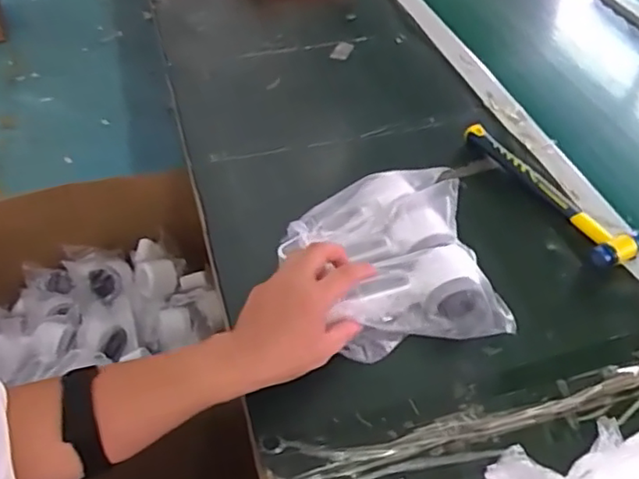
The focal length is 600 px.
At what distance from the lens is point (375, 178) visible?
2.071 ft

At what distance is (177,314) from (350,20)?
1.796ft

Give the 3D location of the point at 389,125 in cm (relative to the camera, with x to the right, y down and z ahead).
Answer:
(9.2, -14.9, 79.4)

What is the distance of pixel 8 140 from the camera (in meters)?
1.97

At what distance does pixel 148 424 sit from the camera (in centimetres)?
46.7

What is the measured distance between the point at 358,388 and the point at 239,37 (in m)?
0.63

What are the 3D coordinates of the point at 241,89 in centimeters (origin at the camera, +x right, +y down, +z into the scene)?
(-11.1, -21.3, 85.4)

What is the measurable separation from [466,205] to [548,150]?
0.15 meters

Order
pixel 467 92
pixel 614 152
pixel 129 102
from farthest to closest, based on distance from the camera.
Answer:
pixel 129 102
pixel 614 152
pixel 467 92

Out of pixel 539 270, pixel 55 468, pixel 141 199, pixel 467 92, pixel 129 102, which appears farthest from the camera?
pixel 129 102

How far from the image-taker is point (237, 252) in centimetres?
83.6

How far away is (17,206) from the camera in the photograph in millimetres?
909

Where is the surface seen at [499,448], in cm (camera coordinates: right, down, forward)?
(14.4, 16.6, 48.5)

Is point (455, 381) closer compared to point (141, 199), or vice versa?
point (455, 381)

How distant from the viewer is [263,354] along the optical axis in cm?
47.8

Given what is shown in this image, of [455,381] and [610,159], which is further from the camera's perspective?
[610,159]

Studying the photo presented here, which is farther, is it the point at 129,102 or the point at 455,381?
the point at 129,102

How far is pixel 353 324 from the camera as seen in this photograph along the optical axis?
1.772 feet

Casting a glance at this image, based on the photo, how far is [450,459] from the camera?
483 mm

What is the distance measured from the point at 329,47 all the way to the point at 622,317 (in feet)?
1.92

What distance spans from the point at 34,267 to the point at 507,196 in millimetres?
732

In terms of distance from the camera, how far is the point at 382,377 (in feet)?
1.78

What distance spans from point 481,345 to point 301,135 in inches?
14.39
